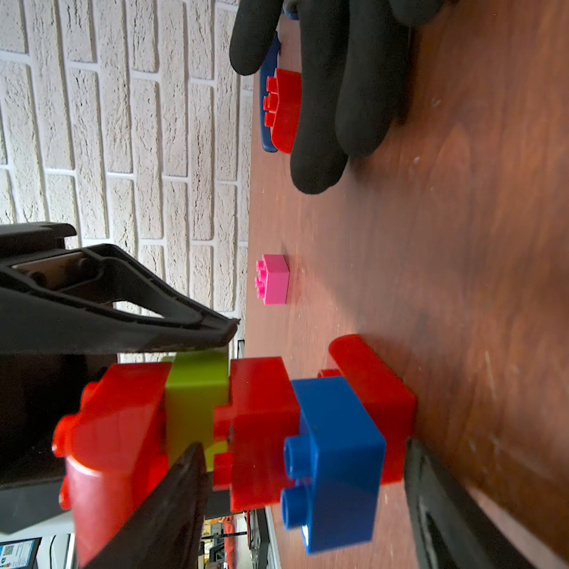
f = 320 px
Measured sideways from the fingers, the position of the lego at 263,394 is 0.015 m to the left.
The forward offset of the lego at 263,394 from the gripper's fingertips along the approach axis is 0.011 m.
